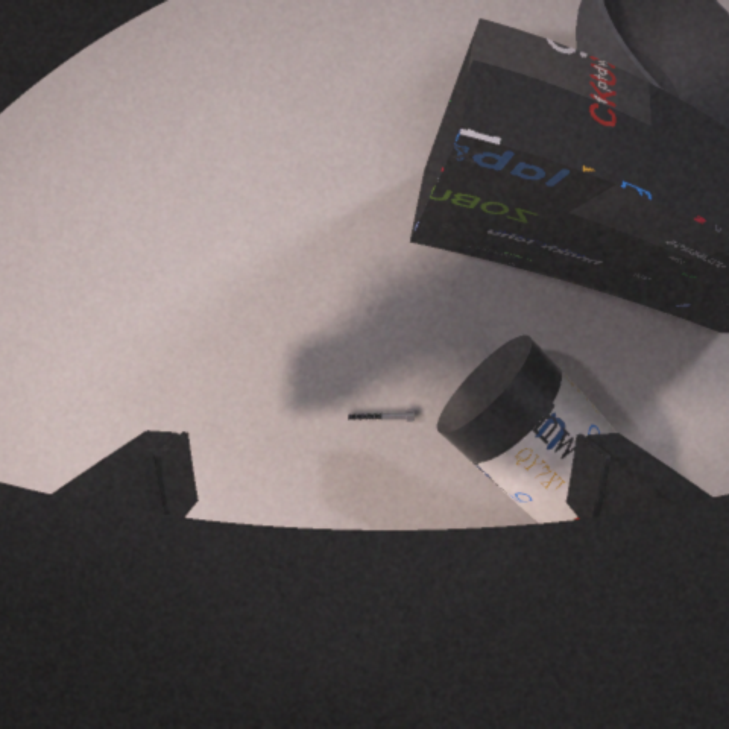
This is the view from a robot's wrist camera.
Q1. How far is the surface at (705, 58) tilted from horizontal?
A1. 69 degrees

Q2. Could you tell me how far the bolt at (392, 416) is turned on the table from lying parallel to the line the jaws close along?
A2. 1 degree

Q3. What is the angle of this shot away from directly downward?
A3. 4 degrees

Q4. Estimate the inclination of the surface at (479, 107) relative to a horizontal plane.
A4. 0 degrees

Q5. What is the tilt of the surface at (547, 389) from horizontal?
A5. 28 degrees

